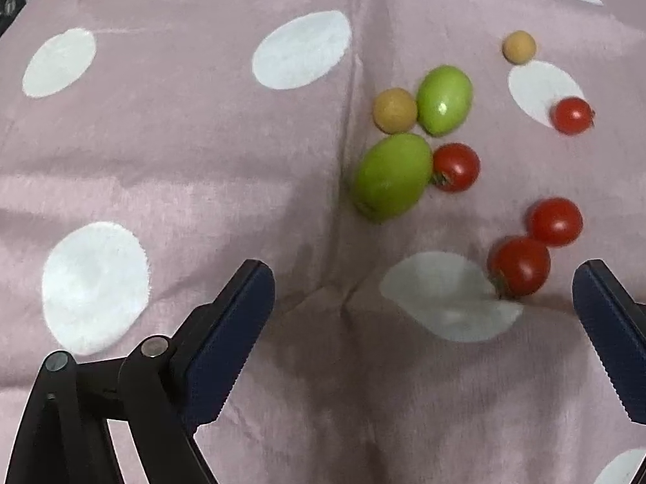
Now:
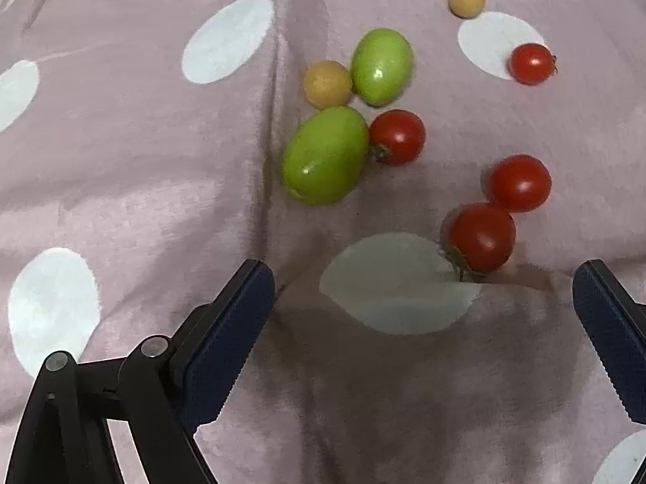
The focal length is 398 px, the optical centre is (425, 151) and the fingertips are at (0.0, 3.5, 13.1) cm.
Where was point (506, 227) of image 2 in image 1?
[543, 259]
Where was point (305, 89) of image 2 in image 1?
[375, 112]
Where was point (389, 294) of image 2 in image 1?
[442, 305]
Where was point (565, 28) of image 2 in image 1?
[602, 85]
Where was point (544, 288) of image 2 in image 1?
[570, 313]
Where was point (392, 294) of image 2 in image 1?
[444, 306]
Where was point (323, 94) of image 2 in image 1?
[391, 119]
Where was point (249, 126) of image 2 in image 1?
[327, 139]
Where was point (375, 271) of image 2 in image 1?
[427, 284]
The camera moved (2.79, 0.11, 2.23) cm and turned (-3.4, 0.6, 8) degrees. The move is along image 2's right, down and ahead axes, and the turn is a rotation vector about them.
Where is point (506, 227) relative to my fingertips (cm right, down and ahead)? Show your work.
In image 1: (543, 259)
Lens distortion: too large to triangulate
Depth by eye ≈ 16.7 cm
Right of the camera ≈ 3.5 cm
Down from the camera ≈ 3.3 cm
From the fingertips = (right, down, depth) - fingertips = (3.5, 3.3, 16.7) - (0.0, 3.5, 13.1) = (3.5, -0.2, 3.6) cm
Between the fingers? no
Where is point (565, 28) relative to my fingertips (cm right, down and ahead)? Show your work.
In image 1: (602, 85)
Lens distortion: too large to triangulate
Depth by eye ≈ 28.8 cm
Right of the camera ≈ 11.0 cm
Down from the camera ≈ -9.6 cm
From the fingertips = (right, down, depth) - fingertips = (11.0, -9.6, 28.8) - (0.0, 3.5, 13.1) = (11.0, -13.1, 15.7) cm
Between the fingers? no
